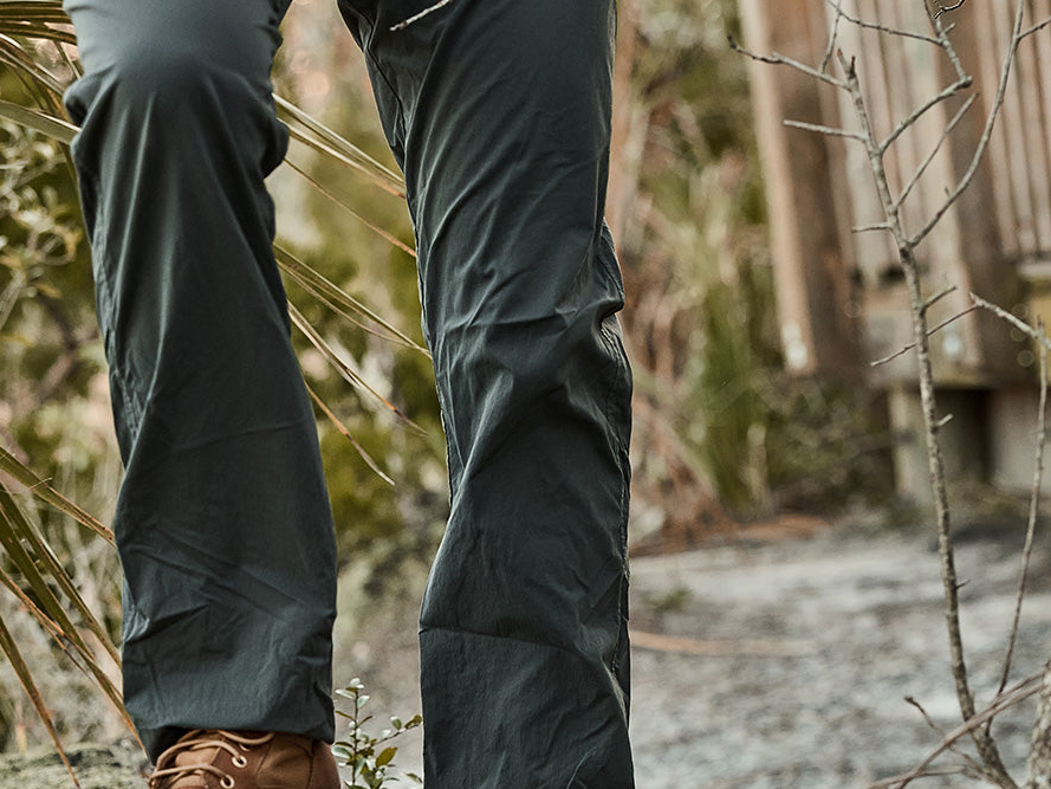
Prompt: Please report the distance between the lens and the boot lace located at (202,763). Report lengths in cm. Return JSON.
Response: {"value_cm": 162.2}

